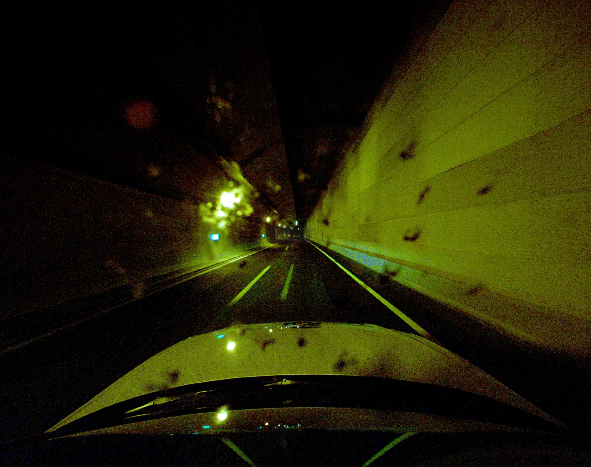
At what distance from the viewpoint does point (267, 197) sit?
80.7 ft

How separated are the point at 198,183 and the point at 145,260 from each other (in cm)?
462

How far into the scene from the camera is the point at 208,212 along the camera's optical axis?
13781 millimetres

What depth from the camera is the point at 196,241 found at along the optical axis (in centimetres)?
1255

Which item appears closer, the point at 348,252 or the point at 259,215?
the point at 348,252

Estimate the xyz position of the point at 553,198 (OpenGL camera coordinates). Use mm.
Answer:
(3877, 524, -3437)

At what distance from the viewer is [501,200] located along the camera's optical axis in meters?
4.33

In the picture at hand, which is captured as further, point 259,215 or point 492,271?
point 259,215

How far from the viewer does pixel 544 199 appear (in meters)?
3.57

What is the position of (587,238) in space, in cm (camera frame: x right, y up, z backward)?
(387, -7, -304)

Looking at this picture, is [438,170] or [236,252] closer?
[438,170]

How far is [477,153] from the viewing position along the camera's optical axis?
16.3 feet

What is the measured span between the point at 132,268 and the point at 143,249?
0.92 meters

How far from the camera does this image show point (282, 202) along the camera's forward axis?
3447 cm

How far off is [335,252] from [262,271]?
33.2 feet

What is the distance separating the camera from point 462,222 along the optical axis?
214 inches

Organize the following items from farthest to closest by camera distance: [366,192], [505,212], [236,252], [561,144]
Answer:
[236,252] → [366,192] → [505,212] → [561,144]

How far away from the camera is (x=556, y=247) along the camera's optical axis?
11.2ft

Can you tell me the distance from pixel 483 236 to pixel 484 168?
1.39 metres

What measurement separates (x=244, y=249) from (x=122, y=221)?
48.3 feet

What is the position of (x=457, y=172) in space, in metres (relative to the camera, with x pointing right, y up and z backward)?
(3.92, 1.45, -5.56)

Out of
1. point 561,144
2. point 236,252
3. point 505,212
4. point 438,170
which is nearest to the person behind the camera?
point 561,144

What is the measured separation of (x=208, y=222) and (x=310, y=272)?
8.11 metres
